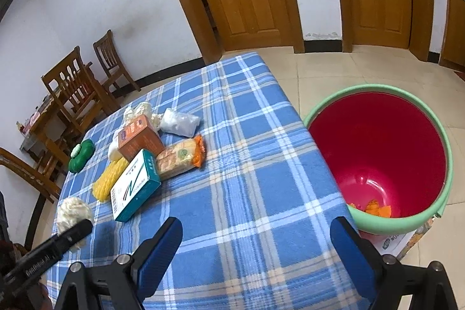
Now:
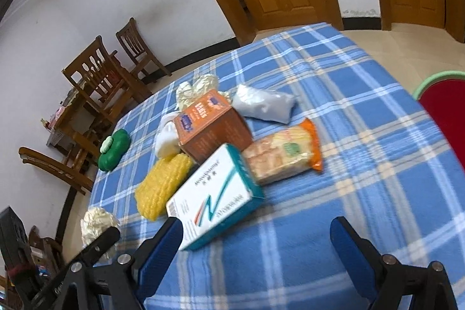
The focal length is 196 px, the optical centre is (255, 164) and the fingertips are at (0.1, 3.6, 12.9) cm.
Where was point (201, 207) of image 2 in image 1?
[127, 188]
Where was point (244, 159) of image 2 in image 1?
[155, 159]
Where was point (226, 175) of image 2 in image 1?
[139, 168]
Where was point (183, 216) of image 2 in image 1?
[118, 196]
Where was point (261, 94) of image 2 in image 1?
[176, 116]
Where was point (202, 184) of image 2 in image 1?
[129, 174]
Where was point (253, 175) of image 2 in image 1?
[157, 169]
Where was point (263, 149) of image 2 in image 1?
[167, 153]
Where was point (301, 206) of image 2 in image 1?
[186, 191]
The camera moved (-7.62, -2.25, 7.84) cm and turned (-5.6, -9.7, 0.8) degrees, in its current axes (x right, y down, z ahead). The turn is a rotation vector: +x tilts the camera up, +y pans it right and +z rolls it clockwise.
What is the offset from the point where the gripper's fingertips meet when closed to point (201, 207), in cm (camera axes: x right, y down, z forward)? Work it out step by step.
Match in image 1: (127, 188)
Lens distortion: too large to triangulate
Depth by eye ≈ 14.2 cm
Right of the camera ≈ -4.1 cm
Down from the camera ≈ 3.2 cm
From the fingertips = (right, down, depth) − fingertips = (-4.1, 3.2, 14.2) − (0.1, 3.6, 12.9) = (-4.2, -0.4, 1.3) cm
Would the fingertips close on that exact spot? maybe
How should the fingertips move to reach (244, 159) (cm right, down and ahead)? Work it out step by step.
Match in image 1: (155, 159)
Lens distortion: too large to triangulate
Depth by eye ≈ 16.4 cm
Right of the camera = (x − centre x) × depth ÷ focal length = (244 − 255) × 16.4 ÷ 196 = -0.9 cm
Down from the camera = (y − centre y) × depth ÷ focal length = (159 − 164) × 16.4 ÷ 196 = -0.4 cm
From the fingertips = (right, down, depth) − fingertips = (-0.9, -0.4, 16.4) − (0.1, 3.6, 12.9) = (-1.0, -4.0, 3.5) cm
Would the fingertips close on that exact spot? no
